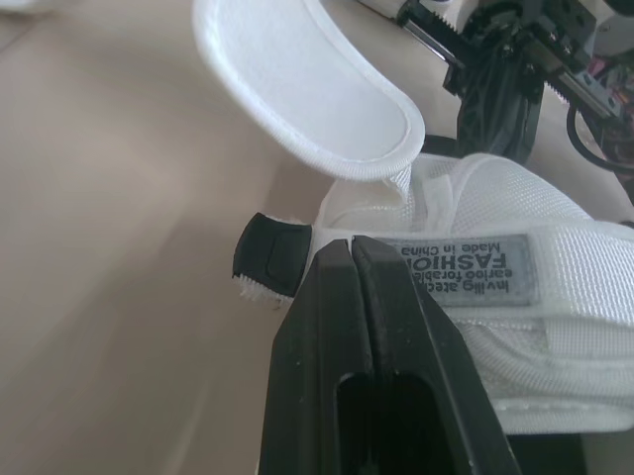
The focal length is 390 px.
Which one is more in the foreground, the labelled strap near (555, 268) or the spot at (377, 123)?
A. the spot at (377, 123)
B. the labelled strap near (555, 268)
B

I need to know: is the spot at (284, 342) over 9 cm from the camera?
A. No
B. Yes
A

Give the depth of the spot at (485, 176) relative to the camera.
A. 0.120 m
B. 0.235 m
A

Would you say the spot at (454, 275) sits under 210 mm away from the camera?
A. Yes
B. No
A

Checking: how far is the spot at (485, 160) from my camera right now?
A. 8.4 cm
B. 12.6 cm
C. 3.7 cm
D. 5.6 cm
B

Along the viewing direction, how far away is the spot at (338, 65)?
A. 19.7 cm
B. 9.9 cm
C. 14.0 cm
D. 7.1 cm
C

